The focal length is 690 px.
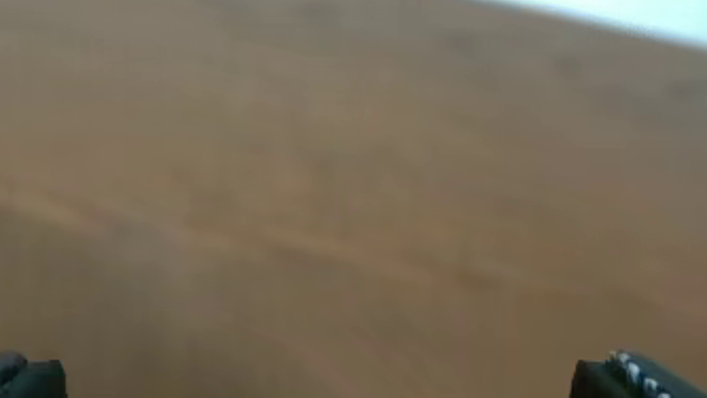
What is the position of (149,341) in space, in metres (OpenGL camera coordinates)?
(-0.079, -0.055, -0.266)

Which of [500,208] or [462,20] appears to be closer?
[500,208]

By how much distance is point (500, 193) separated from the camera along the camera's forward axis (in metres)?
0.399

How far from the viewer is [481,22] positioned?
57.2cm

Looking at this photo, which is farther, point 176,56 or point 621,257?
point 176,56

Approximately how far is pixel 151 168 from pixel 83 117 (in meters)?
0.050

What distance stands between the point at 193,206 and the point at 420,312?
116mm

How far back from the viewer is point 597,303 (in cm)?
35.2

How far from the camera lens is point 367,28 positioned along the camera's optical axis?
1.678 ft

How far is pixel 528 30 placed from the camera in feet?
1.922

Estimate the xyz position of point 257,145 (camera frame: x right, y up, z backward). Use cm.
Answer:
(-5.3, 3.0, -37.2)

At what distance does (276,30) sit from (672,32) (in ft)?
1.334

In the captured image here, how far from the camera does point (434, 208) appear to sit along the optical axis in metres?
0.373

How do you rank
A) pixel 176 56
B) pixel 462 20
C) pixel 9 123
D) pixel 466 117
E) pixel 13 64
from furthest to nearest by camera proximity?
pixel 462 20, pixel 466 117, pixel 176 56, pixel 13 64, pixel 9 123

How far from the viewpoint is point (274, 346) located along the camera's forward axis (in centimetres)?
28.0

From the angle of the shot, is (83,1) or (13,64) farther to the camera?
(83,1)

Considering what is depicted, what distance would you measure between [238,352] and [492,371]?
10.9 cm

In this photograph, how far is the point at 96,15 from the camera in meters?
0.424

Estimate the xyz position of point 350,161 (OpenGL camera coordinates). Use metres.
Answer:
(-0.002, 0.021, -0.383)

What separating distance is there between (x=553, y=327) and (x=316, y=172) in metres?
0.141

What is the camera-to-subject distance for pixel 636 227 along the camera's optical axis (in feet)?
1.348

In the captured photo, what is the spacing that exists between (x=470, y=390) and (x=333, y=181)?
0.131 metres

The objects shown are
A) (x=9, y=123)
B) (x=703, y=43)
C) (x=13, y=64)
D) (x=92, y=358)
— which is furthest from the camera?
(x=703, y=43)
